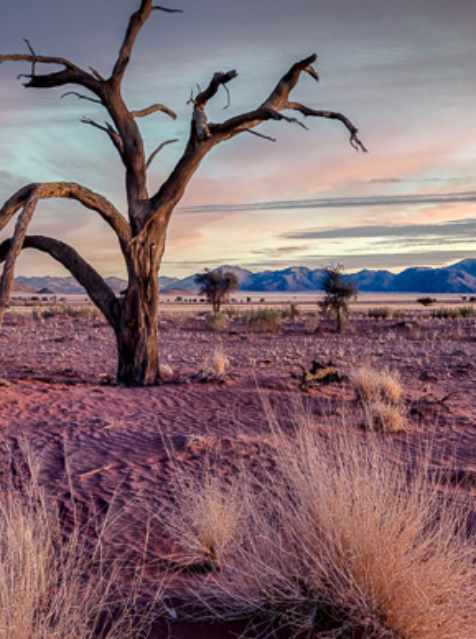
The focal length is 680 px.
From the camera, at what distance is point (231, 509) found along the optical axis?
5190 mm

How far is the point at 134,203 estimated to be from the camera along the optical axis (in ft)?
42.2

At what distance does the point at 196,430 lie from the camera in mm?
9696

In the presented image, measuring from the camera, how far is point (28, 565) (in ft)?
10.4

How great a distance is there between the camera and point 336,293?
3377 centimetres

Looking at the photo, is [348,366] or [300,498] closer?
[300,498]

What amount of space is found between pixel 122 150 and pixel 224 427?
231 inches

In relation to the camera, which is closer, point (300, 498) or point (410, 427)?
point (300, 498)

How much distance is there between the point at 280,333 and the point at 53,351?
11862 mm

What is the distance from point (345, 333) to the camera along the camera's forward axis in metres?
32.0

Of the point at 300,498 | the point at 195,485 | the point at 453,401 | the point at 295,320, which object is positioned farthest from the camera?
the point at 295,320

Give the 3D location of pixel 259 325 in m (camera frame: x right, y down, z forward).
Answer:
(0.95, 0.25, 32.65)

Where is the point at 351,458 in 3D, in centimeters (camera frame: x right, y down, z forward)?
(72, 89, 451)

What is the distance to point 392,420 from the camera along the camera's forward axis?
32.5 ft

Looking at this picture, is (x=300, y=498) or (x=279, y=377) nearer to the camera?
(x=300, y=498)

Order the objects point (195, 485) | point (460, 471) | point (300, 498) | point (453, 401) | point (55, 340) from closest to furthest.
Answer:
point (300, 498)
point (195, 485)
point (460, 471)
point (453, 401)
point (55, 340)

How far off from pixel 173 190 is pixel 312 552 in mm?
9584

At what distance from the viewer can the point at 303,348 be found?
2406cm

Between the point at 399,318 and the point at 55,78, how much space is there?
35666 mm

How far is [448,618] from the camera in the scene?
12.8 ft

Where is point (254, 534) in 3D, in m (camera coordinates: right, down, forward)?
(0.10, 1.47, 4.78)

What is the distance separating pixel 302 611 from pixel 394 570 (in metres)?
0.61

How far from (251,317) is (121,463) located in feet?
94.3
